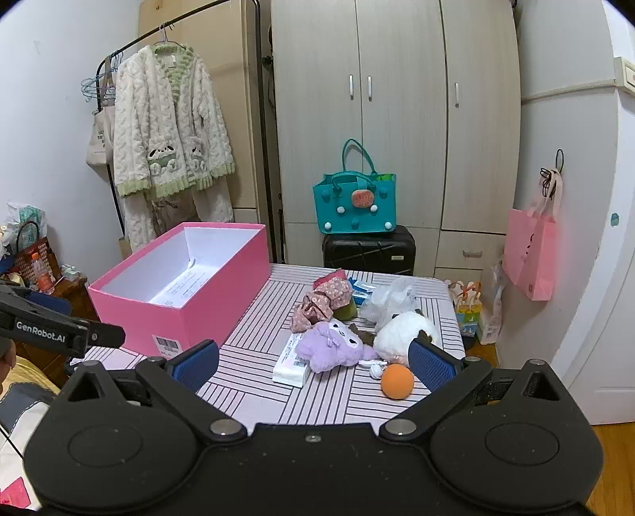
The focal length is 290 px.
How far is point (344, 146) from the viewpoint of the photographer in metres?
1.117

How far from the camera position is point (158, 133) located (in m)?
0.917

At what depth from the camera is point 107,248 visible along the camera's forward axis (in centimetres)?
140.2

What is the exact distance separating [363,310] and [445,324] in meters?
0.144

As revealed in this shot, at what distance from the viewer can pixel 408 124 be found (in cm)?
102.8

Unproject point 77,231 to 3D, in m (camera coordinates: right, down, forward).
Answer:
(-1.230, -0.232, 1.184)

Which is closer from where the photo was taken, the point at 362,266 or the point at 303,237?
the point at 362,266

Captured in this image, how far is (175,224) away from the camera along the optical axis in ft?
5.056

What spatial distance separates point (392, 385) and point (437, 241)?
42.08 inches

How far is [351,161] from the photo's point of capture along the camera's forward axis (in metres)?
1.143

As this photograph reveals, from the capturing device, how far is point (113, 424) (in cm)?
4.9

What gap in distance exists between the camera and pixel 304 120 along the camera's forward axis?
1093mm

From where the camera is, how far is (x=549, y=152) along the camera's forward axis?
29.39 inches

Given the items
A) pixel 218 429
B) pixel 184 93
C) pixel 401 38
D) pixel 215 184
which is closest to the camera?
pixel 218 429

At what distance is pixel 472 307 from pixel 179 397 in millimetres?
1386

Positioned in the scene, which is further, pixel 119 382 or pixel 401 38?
pixel 401 38

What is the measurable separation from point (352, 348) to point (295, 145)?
1012 millimetres

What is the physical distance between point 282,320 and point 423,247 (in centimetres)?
98.2

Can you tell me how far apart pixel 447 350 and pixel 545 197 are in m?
0.783

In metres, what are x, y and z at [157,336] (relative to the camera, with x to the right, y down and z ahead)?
(-0.209, 0.082, 0.357)

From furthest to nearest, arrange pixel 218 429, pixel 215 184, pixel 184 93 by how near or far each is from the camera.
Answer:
pixel 215 184
pixel 184 93
pixel 218 429

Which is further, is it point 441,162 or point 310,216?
point 310,216

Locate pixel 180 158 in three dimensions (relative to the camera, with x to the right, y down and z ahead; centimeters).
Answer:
(-52.0, -46.5, 102.5)
